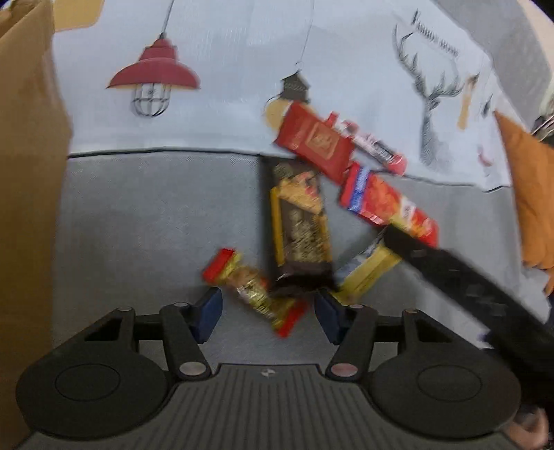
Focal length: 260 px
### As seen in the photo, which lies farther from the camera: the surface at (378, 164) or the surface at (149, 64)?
The more distant is the surface at (378, 164).

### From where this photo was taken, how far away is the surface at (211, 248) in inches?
Somewhere near 6.3 in.

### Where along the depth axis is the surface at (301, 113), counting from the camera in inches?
8.7 in or so.

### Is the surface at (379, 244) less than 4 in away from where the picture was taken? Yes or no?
no

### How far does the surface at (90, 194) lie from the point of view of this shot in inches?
The surface at (90, 194) sits about 5.6 in away.

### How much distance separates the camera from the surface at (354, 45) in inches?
Maybe 8.6 in.

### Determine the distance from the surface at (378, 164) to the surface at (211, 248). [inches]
They're about 7.7 in apart.

